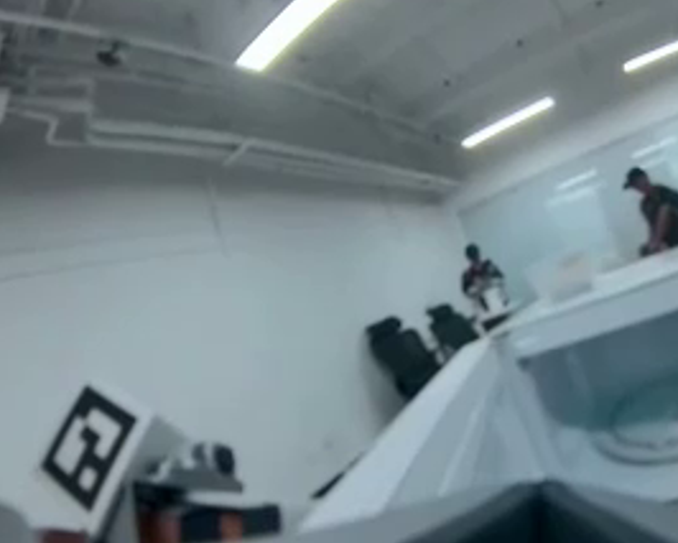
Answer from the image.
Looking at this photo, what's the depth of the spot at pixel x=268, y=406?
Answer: 3.18 metres
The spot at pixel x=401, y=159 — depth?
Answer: 5.17 metres
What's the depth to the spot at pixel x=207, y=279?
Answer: 3.32 metres
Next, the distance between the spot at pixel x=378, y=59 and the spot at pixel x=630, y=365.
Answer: 4.45 metres
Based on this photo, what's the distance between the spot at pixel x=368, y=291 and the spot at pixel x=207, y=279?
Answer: 1.69 metres
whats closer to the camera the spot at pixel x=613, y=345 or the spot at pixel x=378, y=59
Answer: the spot at pixel x=613, y=345
